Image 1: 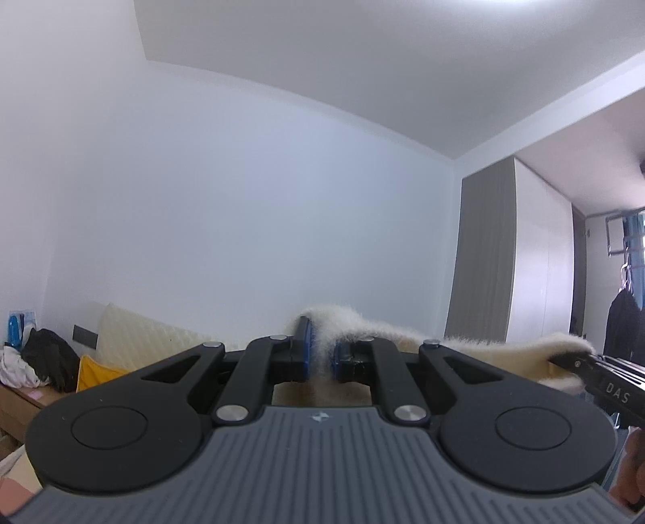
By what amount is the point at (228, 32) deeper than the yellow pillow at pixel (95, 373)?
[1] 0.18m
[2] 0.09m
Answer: [1]
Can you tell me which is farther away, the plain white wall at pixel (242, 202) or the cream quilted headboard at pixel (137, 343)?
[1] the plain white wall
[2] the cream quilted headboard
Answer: [1]
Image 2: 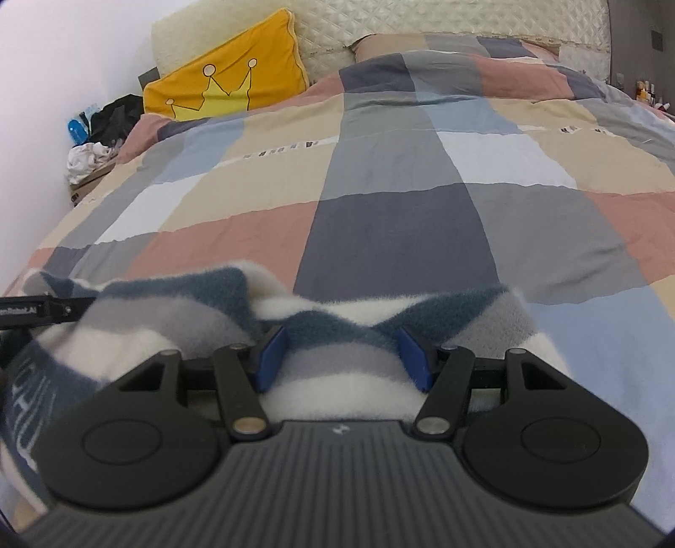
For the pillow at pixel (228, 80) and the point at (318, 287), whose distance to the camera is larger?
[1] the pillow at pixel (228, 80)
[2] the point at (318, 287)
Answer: [1]
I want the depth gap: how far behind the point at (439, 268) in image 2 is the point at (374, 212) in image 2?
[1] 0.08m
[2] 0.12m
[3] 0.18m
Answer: [1]
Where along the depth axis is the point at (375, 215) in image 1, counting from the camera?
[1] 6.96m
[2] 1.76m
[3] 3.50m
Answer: [2]
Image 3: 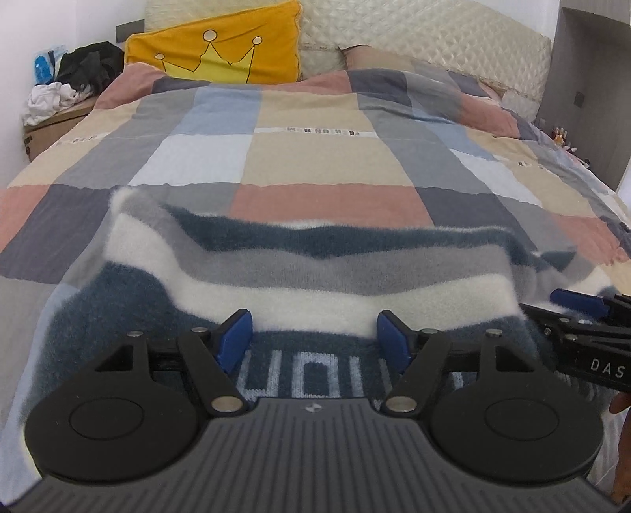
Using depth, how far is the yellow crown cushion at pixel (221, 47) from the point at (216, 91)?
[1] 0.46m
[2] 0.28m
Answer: [2]
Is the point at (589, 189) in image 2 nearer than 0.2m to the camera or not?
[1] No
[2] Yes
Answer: [1]
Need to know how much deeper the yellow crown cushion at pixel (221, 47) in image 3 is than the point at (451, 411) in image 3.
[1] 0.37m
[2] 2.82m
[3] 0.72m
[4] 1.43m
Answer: [3]
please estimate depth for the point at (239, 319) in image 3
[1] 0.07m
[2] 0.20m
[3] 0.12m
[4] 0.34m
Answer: [3]
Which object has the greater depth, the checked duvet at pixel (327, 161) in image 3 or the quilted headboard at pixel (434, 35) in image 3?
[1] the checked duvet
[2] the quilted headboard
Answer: [2]
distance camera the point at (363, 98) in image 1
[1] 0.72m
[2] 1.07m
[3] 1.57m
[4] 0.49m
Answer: [3]
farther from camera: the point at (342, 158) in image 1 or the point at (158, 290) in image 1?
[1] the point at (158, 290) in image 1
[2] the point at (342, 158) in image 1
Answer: [2]
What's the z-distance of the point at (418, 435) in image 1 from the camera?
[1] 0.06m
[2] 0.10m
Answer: [1]
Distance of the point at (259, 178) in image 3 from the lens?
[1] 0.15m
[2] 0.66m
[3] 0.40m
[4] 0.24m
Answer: [3]
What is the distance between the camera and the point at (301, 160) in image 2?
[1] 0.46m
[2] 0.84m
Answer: [1]
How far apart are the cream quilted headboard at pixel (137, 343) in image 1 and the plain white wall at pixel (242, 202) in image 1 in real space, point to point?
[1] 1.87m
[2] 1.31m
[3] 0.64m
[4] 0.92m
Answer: [4]
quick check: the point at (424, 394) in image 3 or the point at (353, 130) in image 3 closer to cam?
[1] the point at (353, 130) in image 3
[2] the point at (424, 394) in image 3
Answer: [2]
